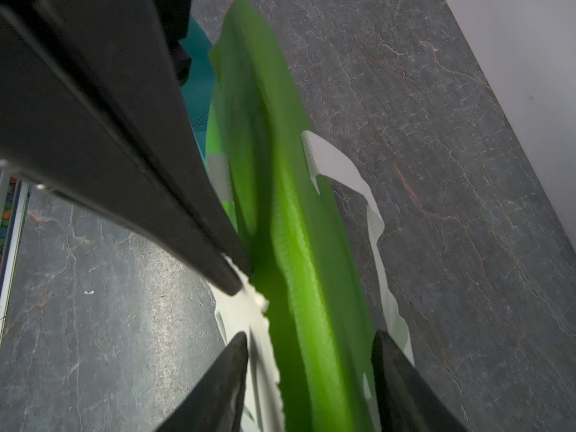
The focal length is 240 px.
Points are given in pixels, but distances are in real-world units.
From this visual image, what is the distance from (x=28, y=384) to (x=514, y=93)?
2.331 ft

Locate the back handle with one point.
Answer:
[373, 224]

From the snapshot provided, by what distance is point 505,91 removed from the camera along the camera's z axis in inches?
13.37

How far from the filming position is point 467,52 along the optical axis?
381 millimetres

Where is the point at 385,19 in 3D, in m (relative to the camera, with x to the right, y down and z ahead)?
(0.176, -0.332, 0.416)

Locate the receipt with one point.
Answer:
(246, 313)

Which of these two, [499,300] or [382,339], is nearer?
[382,339]

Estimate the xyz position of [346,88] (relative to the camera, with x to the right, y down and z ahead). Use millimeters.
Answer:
(95, -193, 380)

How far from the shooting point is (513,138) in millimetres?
328

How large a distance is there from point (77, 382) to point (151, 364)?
8.0 centimetres

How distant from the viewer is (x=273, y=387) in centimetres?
9.0

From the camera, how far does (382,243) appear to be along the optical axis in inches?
11.97

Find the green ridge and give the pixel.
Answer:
(291, 224)

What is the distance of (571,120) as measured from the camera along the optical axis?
0.262m

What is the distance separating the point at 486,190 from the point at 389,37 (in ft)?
0.955

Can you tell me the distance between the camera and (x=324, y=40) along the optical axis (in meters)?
0.413

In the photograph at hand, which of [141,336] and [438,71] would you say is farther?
[438,71]

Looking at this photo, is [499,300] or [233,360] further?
[499,300]

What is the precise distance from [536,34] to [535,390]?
40.6 cm

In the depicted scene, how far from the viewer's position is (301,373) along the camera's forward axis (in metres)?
0.082
